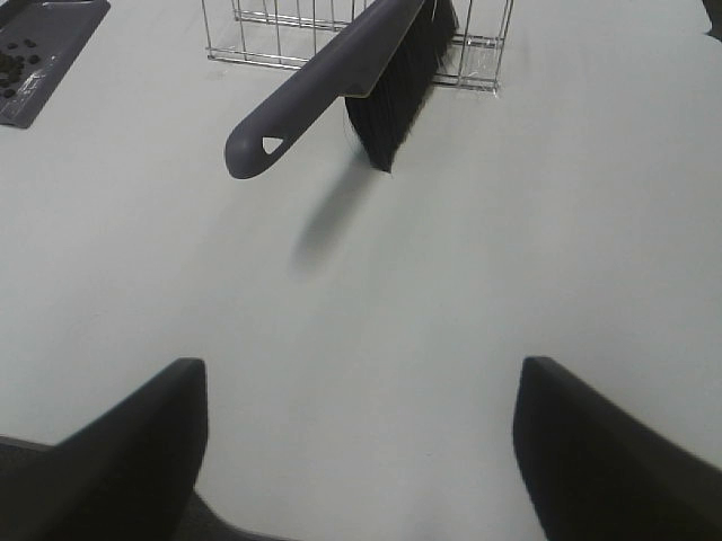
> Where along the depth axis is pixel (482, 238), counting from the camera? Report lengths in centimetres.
Maybe 43.9cm.
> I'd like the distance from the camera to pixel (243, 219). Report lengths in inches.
Close to 17.5in.
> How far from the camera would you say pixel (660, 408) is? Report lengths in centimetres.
About 35.7cm from the camera.
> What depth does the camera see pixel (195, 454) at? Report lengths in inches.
Estimated at 4.4in.
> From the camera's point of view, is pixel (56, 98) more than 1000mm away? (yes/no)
no
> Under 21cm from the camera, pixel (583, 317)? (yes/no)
no
